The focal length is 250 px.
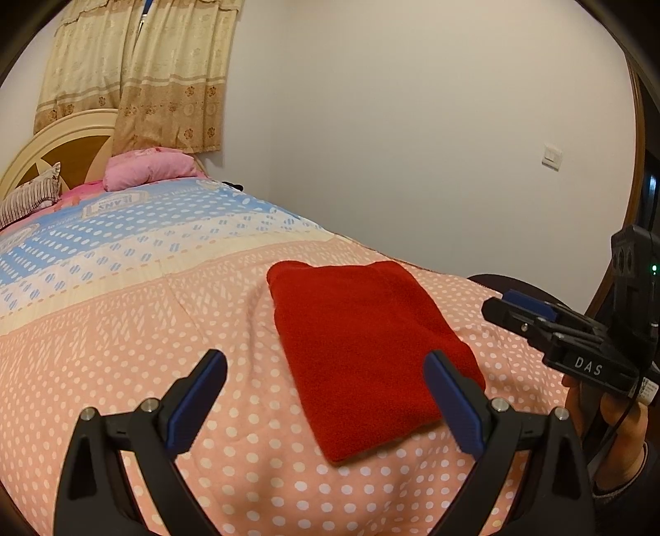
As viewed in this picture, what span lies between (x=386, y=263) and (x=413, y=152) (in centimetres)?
107.1

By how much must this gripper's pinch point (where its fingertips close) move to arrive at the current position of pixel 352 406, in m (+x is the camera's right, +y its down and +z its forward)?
(0.024, 0.064, 0.055)

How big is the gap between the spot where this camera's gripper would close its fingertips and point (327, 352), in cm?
10.5

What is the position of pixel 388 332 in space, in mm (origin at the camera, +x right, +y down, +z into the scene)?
(68, 51, 254)

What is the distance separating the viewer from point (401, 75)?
97.3 centimetres

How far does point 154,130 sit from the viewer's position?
119.7cm

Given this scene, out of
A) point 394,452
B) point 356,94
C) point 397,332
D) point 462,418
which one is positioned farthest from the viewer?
point 356,94

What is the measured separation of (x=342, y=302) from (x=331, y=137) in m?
1.536

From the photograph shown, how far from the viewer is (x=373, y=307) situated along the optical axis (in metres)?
0.288

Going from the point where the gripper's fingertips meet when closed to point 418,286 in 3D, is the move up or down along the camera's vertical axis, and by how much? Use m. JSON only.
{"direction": "up", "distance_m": 0.030}

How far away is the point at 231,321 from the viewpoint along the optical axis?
322 mm

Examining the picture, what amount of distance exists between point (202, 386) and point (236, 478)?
5.16 inches

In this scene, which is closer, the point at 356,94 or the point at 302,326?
the point at 302,326

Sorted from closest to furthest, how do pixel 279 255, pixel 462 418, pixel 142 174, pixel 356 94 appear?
pixel 462 418 < pixel 279 255 < pixel 142 174 < pixel 356 94

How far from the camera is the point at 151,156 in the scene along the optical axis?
1060 millimetres

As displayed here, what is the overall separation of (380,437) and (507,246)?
117.5 cm

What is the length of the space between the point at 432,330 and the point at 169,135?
1901mm

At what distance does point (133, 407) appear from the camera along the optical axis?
0.184 metres

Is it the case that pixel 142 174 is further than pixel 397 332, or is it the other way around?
pixel 142 174

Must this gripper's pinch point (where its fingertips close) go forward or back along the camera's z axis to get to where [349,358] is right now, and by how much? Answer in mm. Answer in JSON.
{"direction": "forward", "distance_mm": 95}

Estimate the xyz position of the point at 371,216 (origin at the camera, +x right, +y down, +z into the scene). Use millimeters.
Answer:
(298, -403, 1480)

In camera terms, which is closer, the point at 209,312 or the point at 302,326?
the point at 302,326

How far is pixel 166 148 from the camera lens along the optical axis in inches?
51.23

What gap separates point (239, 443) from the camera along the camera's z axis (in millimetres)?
171

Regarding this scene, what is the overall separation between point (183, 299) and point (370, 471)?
1.108ft

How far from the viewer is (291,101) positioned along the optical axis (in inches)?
62.64

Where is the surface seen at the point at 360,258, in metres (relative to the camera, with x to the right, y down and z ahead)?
(0.088, -0.058, 0.585)
